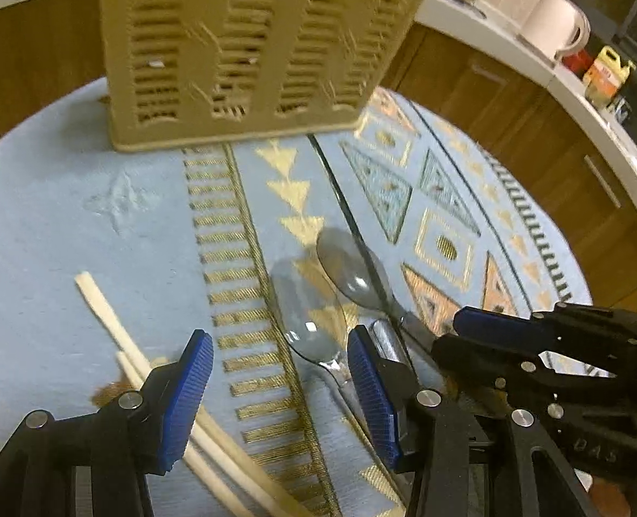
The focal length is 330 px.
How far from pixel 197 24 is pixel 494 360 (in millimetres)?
202

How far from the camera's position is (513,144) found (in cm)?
74.6

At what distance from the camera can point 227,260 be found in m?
0.157

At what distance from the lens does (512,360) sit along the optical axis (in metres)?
0.120

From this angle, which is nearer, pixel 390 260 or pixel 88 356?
pixel 88 356

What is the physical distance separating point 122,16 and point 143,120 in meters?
0.067

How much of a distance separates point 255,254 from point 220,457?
0.098 m

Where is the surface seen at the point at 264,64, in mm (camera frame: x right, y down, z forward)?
(-27, -105, 156)

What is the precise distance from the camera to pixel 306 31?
14.6 centimetres

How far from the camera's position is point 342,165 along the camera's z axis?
0.714ft

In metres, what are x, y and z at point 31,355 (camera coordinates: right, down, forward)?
(-0.125, 0.045, 0.101)

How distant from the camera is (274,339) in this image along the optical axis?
14.7 cm

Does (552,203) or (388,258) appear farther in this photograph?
(552,203)

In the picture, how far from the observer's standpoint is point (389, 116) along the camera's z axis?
272 mm

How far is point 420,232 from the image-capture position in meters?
0.211

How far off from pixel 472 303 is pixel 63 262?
0.236 meters

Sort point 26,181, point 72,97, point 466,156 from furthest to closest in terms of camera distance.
point 466,156
point 72,97
point 26,181
